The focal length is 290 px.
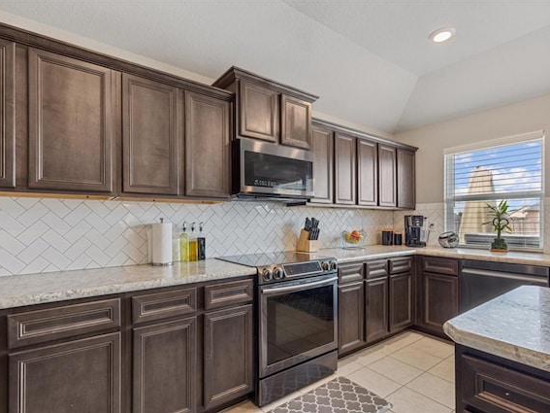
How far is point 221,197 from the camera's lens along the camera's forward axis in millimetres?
2420

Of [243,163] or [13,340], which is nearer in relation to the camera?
[13,340]

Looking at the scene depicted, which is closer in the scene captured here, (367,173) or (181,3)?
(181,3)

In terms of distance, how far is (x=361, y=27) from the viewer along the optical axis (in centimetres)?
268

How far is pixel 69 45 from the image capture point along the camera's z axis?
70.0 inches

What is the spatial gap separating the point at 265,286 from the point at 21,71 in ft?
6.56

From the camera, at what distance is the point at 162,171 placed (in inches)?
83.8

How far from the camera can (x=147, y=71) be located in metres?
2.06

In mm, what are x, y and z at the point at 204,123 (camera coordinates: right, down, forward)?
(-565, -657, 2335)

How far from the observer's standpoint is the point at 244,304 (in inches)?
83.4

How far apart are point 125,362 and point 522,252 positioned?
12.8 feet

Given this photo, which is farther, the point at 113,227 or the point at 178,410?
the point at 113,227

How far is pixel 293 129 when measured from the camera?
2767 mm

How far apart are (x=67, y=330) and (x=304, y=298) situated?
159 centimetres

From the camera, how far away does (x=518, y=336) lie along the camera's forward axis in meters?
0.93

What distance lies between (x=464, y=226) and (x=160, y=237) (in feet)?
12.0

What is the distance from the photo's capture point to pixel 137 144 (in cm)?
203

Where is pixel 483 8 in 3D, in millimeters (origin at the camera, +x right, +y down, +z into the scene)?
(1707, -1622, 2448)

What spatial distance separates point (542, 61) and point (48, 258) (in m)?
4.61

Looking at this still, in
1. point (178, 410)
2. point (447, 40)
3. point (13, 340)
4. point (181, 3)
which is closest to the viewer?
point (13, 340)

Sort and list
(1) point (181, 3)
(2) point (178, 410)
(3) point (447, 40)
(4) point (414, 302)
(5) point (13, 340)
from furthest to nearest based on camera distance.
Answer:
(4) point (414, 302), (3) point (447, 40), (1) point (181, 3), (2) point (178, 410), (5) point (13, 340)

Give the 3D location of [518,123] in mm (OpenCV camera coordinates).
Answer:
(2741, -930, 3374)

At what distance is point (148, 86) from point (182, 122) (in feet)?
1.09
